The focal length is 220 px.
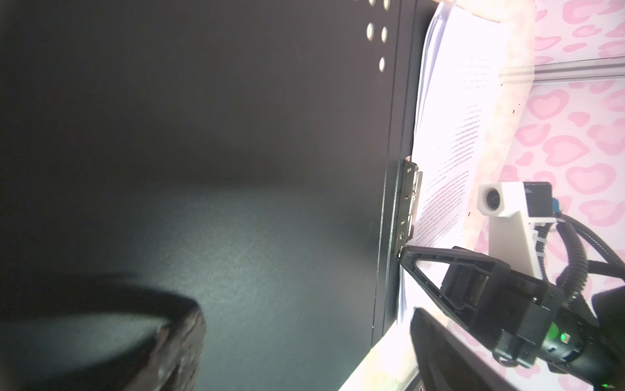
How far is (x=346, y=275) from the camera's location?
0.167 metres

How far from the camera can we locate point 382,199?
17.4cm

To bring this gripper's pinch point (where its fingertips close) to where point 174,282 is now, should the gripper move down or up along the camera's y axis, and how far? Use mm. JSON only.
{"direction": "up", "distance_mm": 20}

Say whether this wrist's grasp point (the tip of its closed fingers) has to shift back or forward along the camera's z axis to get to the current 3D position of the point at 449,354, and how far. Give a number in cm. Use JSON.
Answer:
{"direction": "back", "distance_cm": 2.6}

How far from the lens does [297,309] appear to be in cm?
13.6

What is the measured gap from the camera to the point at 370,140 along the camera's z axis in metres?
0.143

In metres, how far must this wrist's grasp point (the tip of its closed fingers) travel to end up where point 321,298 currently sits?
0.061

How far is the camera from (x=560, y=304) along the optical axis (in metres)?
0.171

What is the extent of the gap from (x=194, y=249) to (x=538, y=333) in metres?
0.258

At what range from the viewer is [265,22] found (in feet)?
0.264

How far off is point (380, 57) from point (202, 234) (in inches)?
5.13

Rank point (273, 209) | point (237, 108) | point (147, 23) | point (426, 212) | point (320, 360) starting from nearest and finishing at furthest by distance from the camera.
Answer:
point (147, 23)
point (237, 108)
point (273, 209)
point (320, 360)
point (426, 212)

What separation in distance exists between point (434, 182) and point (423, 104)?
101 millimetres

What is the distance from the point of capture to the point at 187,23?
0.212 feet

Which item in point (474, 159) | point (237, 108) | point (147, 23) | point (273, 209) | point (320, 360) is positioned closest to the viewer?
point (147, 23)

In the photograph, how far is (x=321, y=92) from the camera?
106mm

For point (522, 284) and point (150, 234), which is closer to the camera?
point (150, 234)

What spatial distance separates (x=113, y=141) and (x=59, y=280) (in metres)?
0.040

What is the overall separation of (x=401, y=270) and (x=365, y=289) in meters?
0.072

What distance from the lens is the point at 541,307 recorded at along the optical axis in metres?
0.170

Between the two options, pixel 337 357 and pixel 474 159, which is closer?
pixel 337 357

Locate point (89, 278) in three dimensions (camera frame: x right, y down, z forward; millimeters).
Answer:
(-65, 23, 65)

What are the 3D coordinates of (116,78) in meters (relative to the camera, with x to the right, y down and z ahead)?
(-0.050, -0.029, 0.058)

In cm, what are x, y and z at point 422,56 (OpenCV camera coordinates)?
(8.7, -9.5, 16.0)

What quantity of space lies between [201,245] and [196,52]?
6.3cm

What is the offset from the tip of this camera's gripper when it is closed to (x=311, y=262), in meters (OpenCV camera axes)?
(0.005, -0.012, 0.039)

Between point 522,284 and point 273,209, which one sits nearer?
point 273,209
